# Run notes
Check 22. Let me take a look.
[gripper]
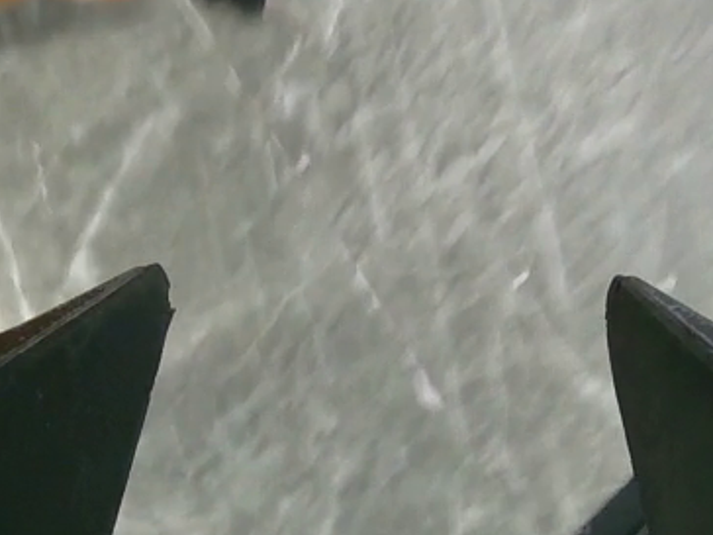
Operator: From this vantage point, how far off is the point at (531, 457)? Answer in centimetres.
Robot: Roughly 43 centimetres from the viewpoint.
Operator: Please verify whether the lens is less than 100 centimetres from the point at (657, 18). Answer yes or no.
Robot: Yes
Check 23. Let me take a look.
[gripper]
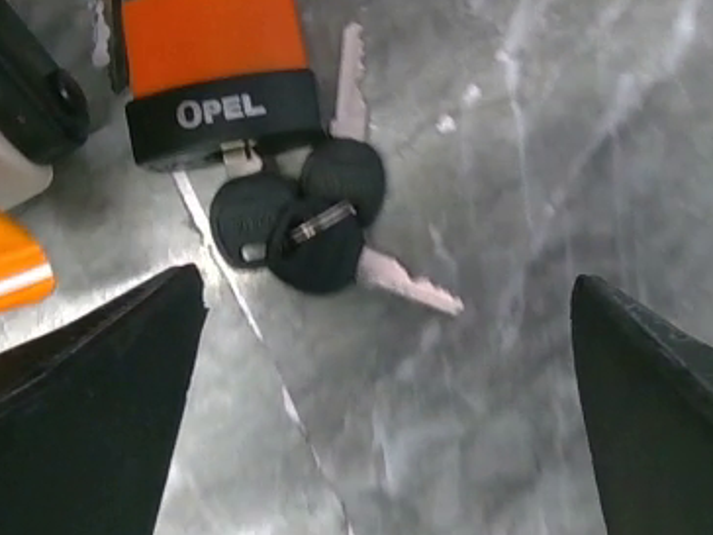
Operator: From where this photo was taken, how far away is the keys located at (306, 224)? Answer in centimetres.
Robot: Roughly 18 centimetres from the viewpoint.
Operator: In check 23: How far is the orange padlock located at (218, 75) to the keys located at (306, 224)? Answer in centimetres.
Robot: Around 4 centimetres.
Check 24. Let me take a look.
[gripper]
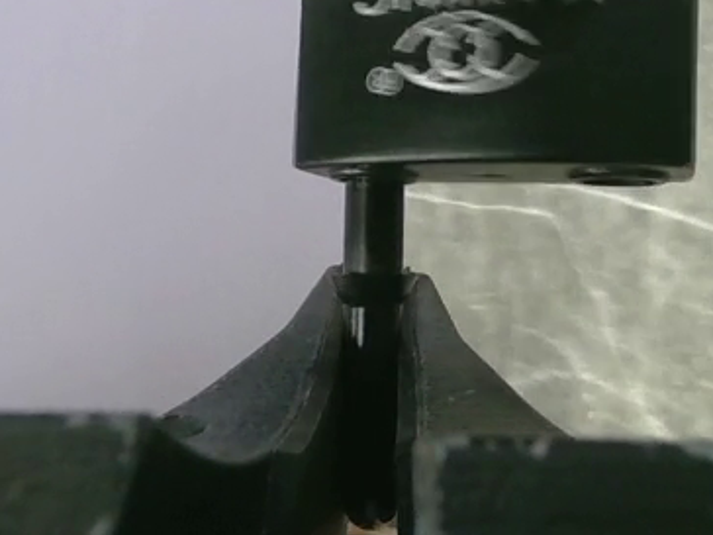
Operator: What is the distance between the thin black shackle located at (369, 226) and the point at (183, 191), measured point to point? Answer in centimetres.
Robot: Roughly 62 centimetres in a straight line.
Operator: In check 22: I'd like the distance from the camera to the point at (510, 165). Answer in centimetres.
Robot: Somewhere near 45 centimetres.
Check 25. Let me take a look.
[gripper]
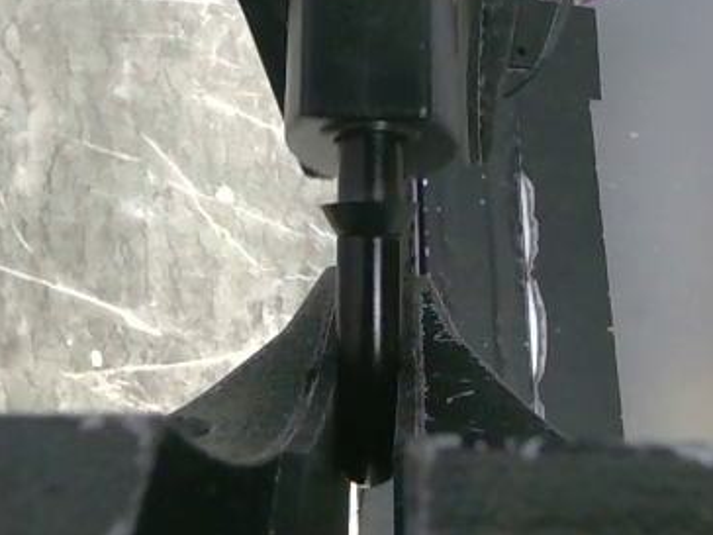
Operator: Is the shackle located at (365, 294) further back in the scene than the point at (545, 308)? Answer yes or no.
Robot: No
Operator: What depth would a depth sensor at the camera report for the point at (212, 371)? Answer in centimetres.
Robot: The depth is 41 centimetres.
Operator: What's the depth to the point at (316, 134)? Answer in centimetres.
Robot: Maybe 9 centimetres.
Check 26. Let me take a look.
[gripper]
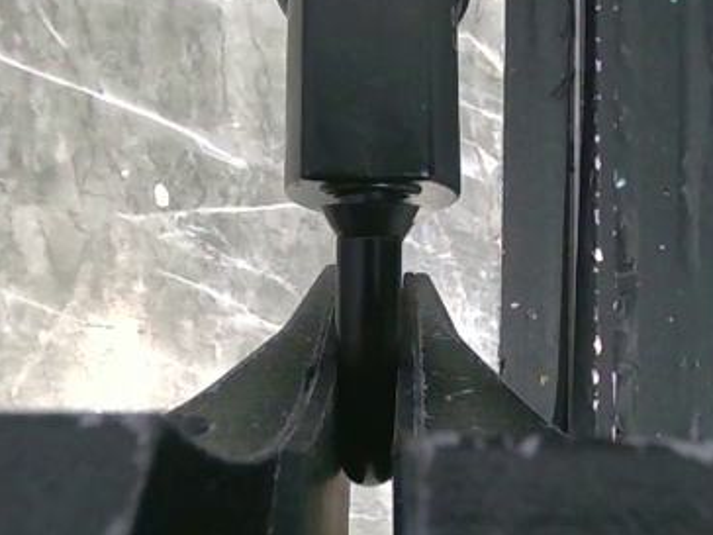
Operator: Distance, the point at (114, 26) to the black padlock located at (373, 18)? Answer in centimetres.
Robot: Somewhere around 22 centimetres.
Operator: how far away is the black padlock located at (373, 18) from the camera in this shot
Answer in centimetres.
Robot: 9 centimetres.
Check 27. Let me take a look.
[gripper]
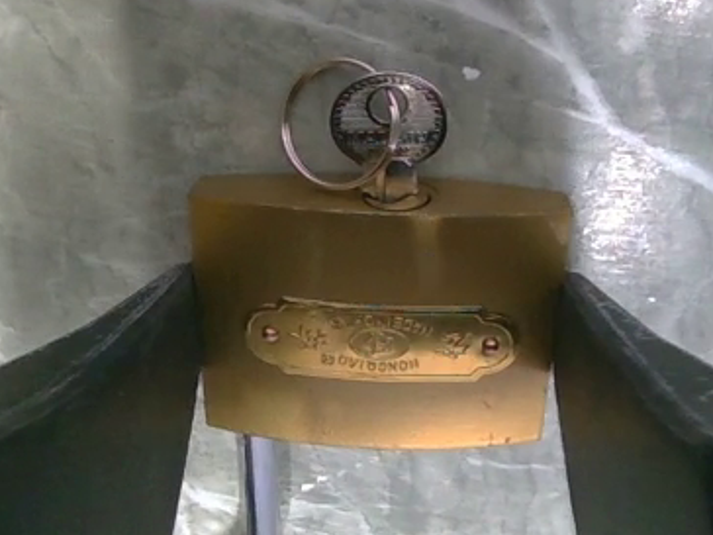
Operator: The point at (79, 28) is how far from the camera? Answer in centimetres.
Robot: Somewhere near 13 centimetres.
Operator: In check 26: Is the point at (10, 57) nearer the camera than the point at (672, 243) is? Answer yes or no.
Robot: Yes
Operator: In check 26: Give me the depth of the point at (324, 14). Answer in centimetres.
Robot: The camera is 9 centimetres from the point at (324, 14).
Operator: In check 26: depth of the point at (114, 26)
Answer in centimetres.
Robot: Approximately 28 centimetres.
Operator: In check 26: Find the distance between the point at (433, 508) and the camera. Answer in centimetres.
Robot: About 3 centimetres.
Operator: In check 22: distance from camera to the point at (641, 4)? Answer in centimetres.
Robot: I'd estimate 50 centimetres.
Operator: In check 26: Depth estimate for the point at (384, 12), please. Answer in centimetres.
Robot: I'd say 9 centimetres.
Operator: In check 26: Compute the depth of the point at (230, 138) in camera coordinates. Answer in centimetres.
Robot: It's 29 centimetres away.
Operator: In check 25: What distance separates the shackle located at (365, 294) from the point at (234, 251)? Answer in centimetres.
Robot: Just about 33 centimetres.
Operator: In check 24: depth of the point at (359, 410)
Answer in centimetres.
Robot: Depth: 8 centimetres.
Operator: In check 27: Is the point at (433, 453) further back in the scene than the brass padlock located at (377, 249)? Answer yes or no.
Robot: Yes
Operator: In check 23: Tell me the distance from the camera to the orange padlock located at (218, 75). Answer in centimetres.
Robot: Estimated at 18 centimetres.
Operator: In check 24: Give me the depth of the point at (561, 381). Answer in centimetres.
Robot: Close to 48 centimetres.
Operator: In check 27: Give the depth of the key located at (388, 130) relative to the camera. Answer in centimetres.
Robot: About 13 centimetres from the camera.
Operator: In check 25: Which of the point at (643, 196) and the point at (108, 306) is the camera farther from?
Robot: The point at (643, 196), it's more distant.
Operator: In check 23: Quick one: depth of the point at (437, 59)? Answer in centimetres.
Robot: Roughly 20 centimetres from the viewpoint.
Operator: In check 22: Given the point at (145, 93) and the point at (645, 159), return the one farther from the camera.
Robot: I think the point at (645, 159).
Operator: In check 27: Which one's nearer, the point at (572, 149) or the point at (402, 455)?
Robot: The closer one is the point at (572, 149).
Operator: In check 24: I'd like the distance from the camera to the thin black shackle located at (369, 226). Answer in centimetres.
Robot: The camera is 11 centimetres from the thin black shackle located at (369, 226).
